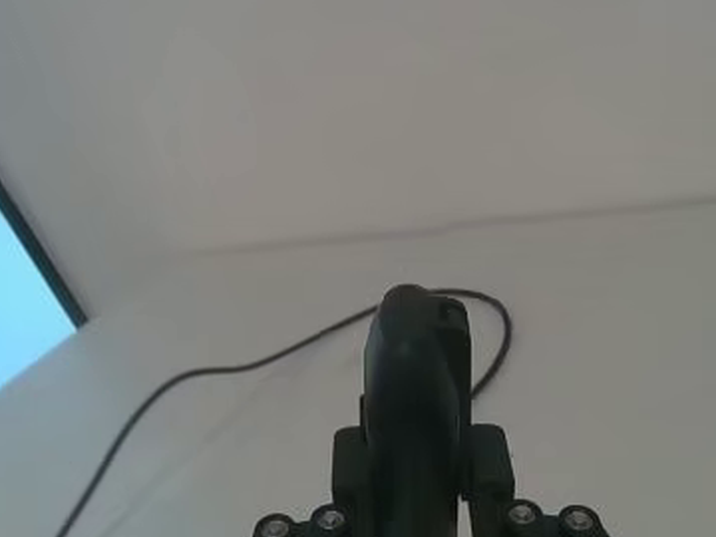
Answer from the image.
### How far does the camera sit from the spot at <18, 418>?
72.4 centimeters.

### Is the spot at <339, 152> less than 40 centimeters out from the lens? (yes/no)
No.

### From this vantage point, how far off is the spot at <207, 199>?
100.9 centimeters.

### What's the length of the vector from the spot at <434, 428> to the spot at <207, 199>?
88.9 centimeters.

